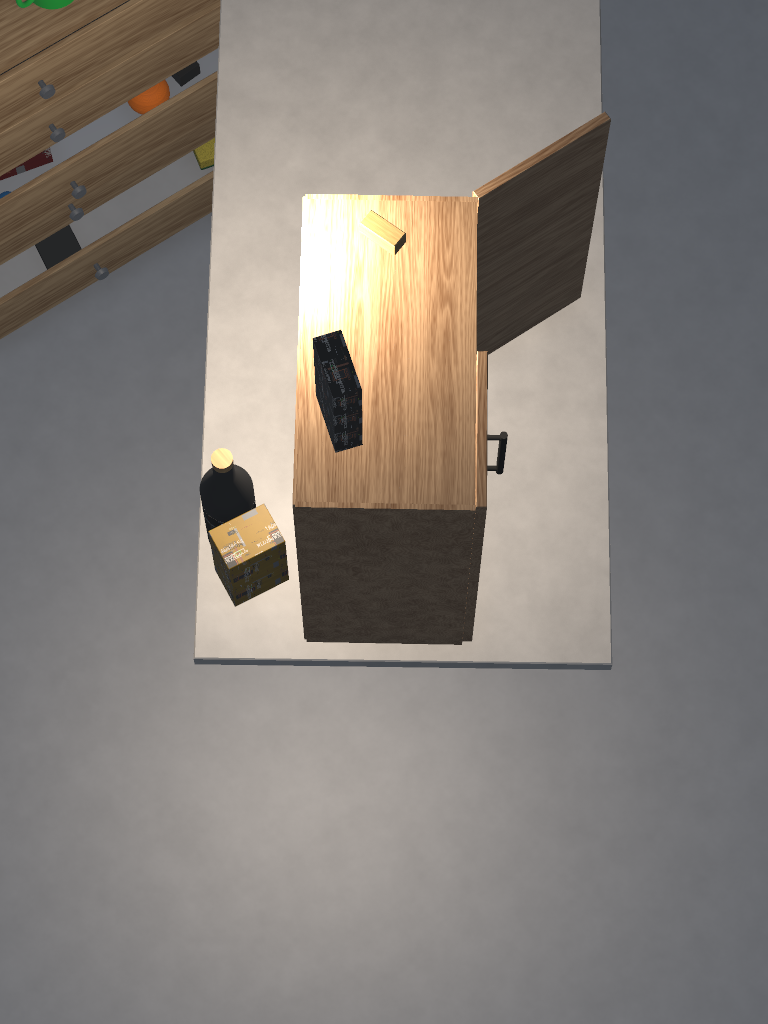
Does the box near [249, 555] appear closer to the camera than point [626, 720] in this picture?

yes

For the log: distance between the block near [382, 232] and the box near [249, 555]?

~0.54 metres

Can you tell if the block near [382, 232] is more than 2 metres away from the camera?

yes

Point [252, 567] vs point [128, 586]: is the first one nearer the camera?

yes

What's the distance between point [128, 586] and point [252, 567]?

~1.09 metres

Compute the depth of point [99, 63] in camera coordinates.

~4.39 metres

Of point [582, 157] and point [442, 736], which lies nearer to the camera?

point [582, 157]

How far from the camera would you say point [327, 197] is?

~3.40 metres

